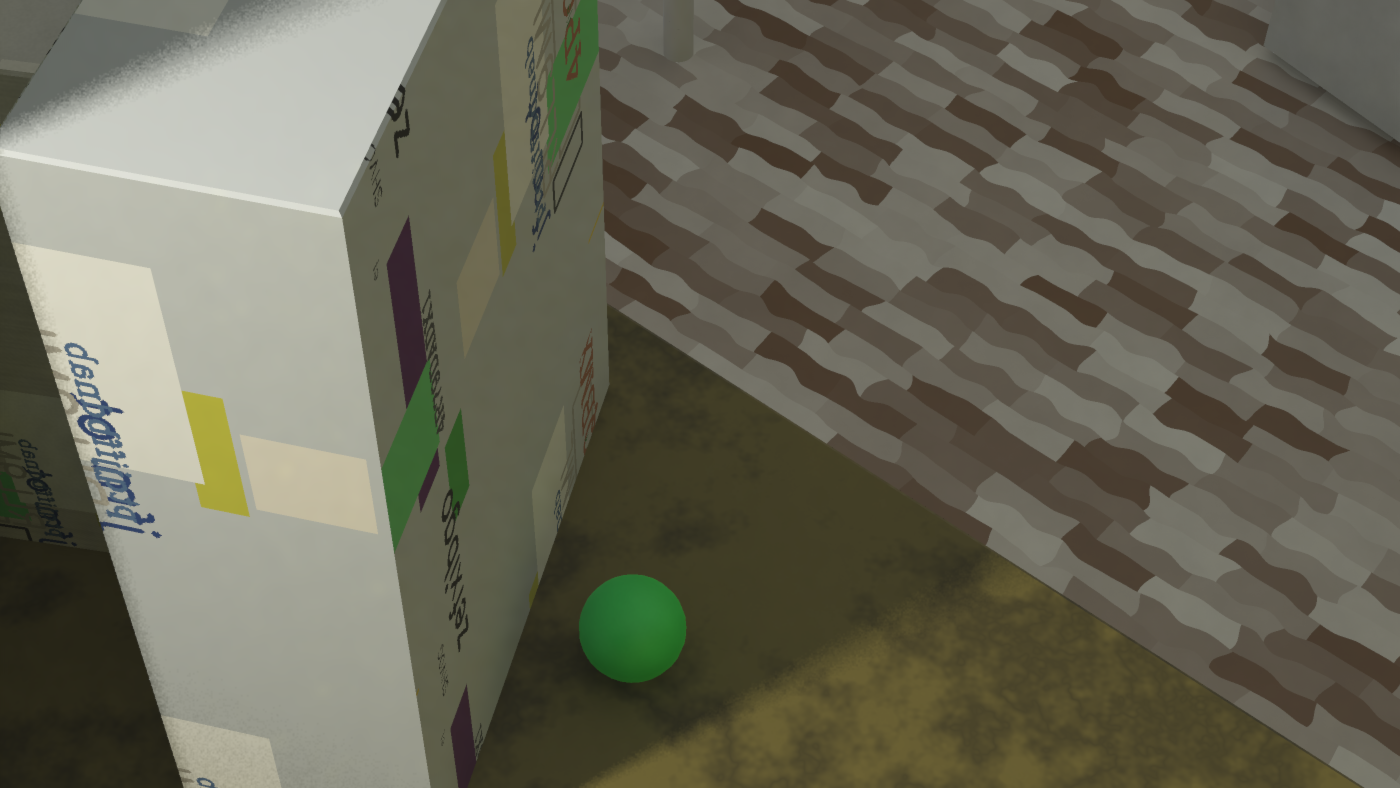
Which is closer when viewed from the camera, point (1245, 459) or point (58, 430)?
point (58, 430)

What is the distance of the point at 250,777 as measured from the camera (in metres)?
0.545

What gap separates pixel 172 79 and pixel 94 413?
0.249ft

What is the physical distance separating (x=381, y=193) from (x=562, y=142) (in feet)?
0.447

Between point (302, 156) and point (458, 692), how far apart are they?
0.182m

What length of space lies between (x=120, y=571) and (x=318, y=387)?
0.306 feet

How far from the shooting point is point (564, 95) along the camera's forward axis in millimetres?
529

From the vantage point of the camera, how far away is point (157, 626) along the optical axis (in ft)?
1.646

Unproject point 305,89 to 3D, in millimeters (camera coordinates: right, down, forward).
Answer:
(-70, -54, 405)

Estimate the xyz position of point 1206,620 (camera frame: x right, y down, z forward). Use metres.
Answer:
(0.379, 0.169, 1.705)

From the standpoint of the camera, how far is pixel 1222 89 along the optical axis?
2.086 meters

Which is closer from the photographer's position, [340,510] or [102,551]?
[340,510]

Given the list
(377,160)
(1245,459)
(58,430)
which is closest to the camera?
(377,160)

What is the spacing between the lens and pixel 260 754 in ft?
1.755

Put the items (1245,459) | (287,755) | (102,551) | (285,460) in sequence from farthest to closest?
1. (1245,459)
2. (102,551)
3. (287,755)
4. (285,460)

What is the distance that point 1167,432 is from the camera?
1.822 m

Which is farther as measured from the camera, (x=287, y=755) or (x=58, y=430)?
(x=58, y=430)

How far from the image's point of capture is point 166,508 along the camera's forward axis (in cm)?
46.5

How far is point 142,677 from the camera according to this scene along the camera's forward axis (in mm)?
587

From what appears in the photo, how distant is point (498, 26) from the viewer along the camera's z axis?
461 mm

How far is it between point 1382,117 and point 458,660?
1669 mm

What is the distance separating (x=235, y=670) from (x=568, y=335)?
128 mm

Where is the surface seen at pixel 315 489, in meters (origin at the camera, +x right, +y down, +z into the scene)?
(-0.075, 0.019, 0.447)
